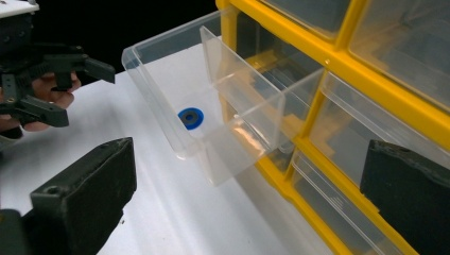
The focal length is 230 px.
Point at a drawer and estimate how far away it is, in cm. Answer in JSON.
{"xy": [225, 82], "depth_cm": 22.6}
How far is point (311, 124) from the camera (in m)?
0.21
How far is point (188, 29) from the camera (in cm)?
20.8
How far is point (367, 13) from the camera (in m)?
0.13
